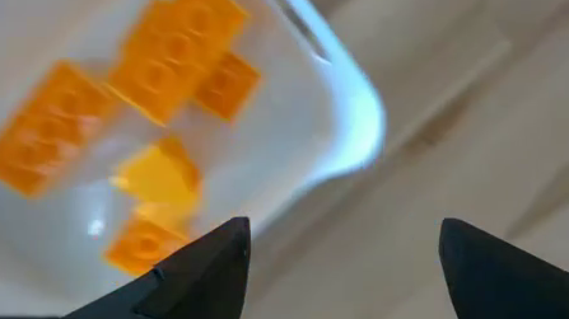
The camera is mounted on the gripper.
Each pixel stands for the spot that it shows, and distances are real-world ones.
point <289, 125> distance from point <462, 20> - 12.9 centimetres
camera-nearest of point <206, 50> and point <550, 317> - Point <550, 317>
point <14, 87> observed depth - 22.8 centimetres
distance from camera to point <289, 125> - 25.0 centimetres
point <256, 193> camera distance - 25.3 centimetres
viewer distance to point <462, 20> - 25.5 centimetres
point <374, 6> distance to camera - 24.7 centimetres
